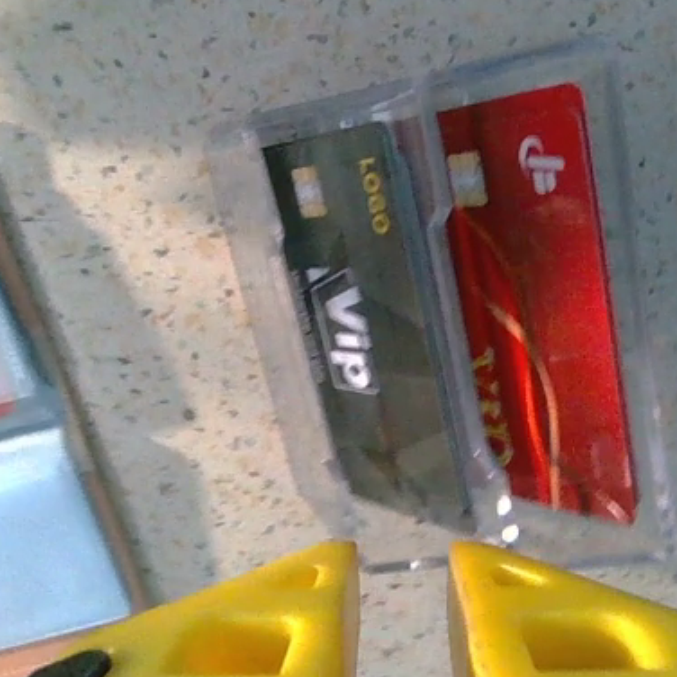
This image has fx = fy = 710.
Prompt: Is the red card at (544, 306) on the gripper's line, within 2 inches? Return a boolean.
Response: true

Prompt: How far forward until the jaws are level with the red card at (544, 306)? Give it in inches. Reply in plain English.
Response: Along the gripper's pointing direction, the red card at (544, 306) lies ahead of the fingertips by 2.3 inches.

Prompt: Determine whether the dark card at (364, 344) is within 6 inches of the end-effector fingertips. Return a boolean.
Response: true

